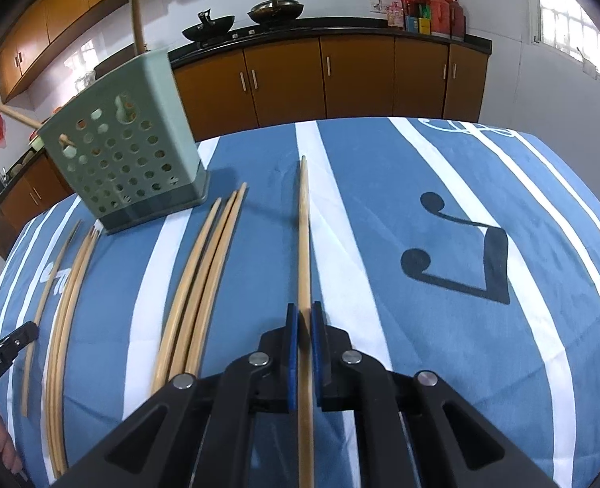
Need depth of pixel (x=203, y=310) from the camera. Pixel (x=203, y=310) sits about 134 mm away.
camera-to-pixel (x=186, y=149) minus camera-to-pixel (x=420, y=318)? About 62 mm further away.
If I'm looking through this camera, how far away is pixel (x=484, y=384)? Somewhere near 86 mm.
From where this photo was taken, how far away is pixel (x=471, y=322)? Roughly 111 mm from the viewpoint.
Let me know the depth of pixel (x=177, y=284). 153 mm.
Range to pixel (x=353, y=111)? Maybe 1231 mm.
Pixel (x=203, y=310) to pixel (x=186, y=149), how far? Roughly 135 mm.
